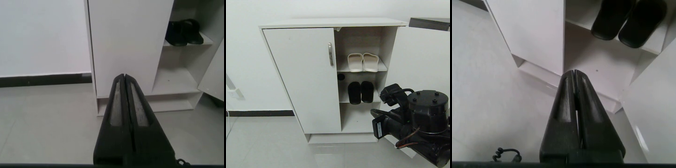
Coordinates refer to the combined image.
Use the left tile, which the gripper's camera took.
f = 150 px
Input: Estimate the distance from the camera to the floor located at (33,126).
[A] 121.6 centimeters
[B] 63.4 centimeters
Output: B
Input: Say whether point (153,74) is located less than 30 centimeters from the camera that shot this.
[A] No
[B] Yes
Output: A
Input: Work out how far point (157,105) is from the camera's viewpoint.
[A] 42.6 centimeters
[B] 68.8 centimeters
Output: B
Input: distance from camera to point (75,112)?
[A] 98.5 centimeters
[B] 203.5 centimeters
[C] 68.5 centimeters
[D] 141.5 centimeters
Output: C
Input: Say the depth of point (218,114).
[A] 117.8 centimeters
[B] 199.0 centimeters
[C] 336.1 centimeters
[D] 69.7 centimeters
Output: D
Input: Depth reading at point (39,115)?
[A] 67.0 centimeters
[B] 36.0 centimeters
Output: A
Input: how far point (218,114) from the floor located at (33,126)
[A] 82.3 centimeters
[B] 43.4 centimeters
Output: A
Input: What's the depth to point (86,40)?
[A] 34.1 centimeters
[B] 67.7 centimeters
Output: B
